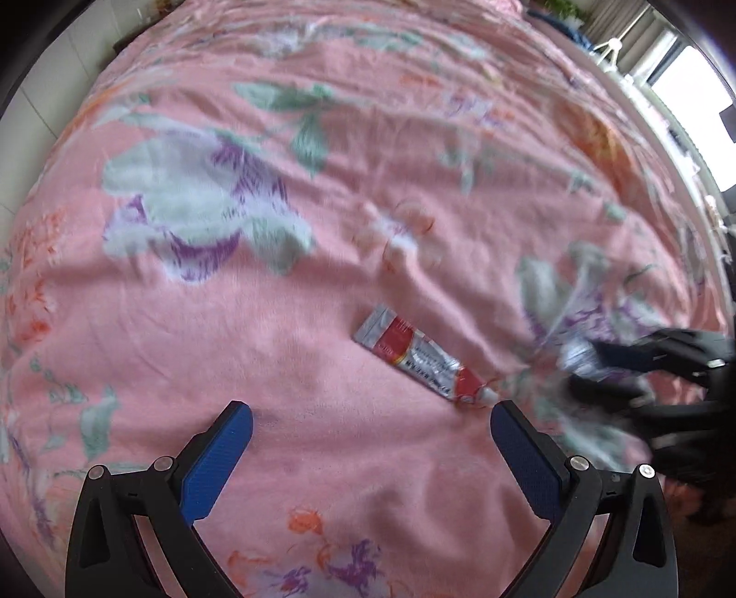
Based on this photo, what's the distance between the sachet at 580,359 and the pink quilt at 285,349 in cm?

Approximately 18.7 centimeters.

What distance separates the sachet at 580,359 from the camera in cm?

Approximately 15.3 centimeters.

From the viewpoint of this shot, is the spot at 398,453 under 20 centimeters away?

Yes.

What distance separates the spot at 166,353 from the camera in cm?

Approximately 10.9 centimeters.

